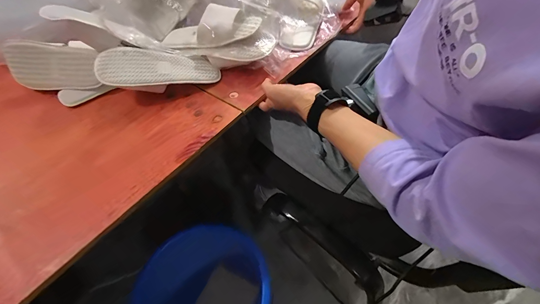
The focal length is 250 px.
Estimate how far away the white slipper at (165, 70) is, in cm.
52.1
